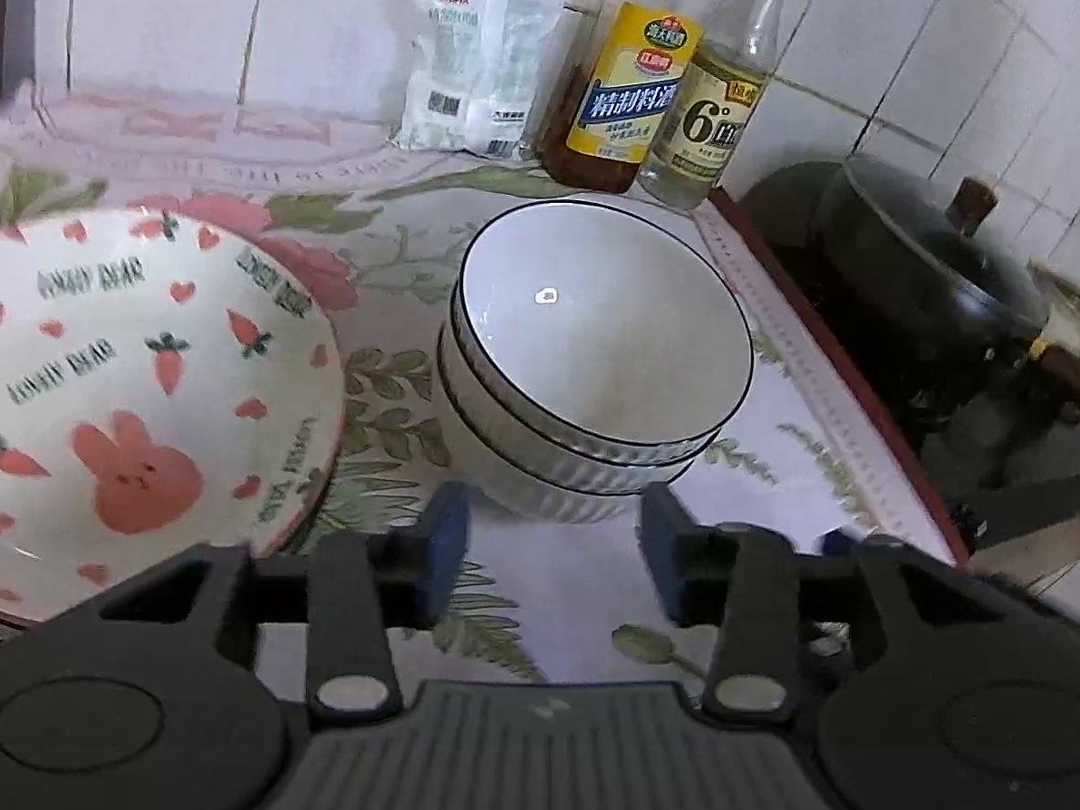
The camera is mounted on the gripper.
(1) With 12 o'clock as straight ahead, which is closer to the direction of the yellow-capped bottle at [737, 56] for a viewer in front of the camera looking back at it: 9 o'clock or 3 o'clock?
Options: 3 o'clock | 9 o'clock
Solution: 9 o'clock
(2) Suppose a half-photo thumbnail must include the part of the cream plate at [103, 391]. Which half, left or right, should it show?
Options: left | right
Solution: left
